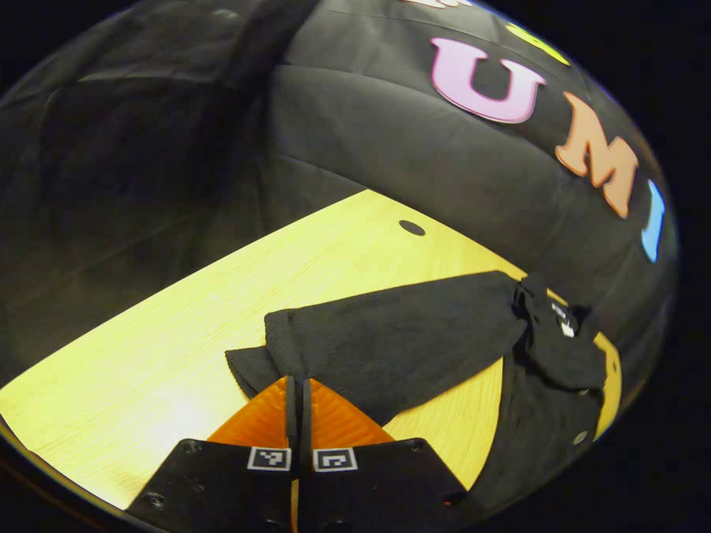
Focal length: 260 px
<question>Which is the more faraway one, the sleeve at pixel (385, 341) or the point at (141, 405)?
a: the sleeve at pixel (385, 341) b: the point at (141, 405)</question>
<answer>a</answer>
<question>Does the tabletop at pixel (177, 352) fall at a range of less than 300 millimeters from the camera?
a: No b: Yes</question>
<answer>b</answer>
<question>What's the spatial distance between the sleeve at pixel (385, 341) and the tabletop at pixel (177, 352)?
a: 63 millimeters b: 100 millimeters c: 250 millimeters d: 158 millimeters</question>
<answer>d</answer>
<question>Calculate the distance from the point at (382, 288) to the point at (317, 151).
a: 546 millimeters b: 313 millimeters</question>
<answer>a</answer>
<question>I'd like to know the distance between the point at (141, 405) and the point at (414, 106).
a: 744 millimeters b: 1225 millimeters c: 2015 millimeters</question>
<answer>a</answer>
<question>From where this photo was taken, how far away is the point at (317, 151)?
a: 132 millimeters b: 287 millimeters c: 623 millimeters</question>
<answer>c</answer>
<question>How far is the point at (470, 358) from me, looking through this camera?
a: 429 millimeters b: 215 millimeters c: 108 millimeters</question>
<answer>b</answer>
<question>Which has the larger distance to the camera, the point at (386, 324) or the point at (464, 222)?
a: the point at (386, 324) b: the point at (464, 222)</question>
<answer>b</answer>
